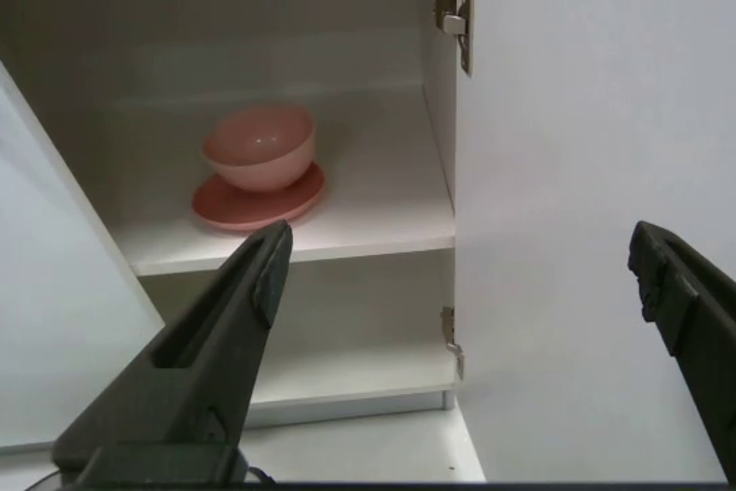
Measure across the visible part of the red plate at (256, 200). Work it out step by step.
True size ~ 16.2 cm
Opposite edges: (192, 208), (322, 192)
Apparent size = sqrt((322 - 192)**2 + (208 - 192)**2) = 131 px
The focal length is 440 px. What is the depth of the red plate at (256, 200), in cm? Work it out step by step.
Distance = focal length * true size / apparent size = 440 * 16.2 / 131 = 54.4 cm
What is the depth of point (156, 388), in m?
0.070
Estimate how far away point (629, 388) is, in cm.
23.6
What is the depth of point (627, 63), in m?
0.187
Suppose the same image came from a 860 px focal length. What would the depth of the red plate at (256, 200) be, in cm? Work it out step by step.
Distance = focal length * true size / apparent size = 860 * 16.2 / 131 = 106.4 cm
